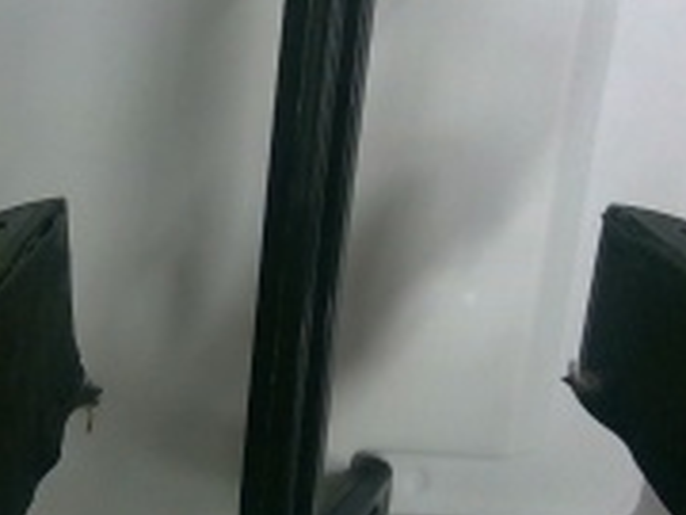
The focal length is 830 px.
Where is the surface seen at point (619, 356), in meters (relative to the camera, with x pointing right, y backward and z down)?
(0.032, -0.102, 0.012)

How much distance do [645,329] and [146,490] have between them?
0.093 m

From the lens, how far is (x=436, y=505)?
0.158 meters

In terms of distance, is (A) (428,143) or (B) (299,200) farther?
(A) (428,143)

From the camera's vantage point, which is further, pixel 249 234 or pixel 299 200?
pixel 249 234

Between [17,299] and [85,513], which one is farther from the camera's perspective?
[85,513]

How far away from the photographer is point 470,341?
0.151m

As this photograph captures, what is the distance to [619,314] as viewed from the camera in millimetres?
102

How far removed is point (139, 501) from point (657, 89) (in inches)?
4.56

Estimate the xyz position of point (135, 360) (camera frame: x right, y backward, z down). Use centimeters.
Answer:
(-3.7, -14.5, 1.8)

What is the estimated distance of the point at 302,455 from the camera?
0.342 feet

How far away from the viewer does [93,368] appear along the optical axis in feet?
0.473

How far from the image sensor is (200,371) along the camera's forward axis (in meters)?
0.147

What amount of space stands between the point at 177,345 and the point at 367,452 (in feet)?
0.132

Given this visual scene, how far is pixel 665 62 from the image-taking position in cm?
14.3

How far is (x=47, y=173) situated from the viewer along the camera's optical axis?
0.135 meters

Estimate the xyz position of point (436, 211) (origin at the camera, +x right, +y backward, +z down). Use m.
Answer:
(0.016, -0.145, -0.008)

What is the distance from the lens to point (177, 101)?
0.135 meters

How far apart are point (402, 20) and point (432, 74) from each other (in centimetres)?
1.0

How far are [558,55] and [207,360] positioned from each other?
0.079 m

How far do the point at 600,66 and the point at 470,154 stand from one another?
26 millimetres
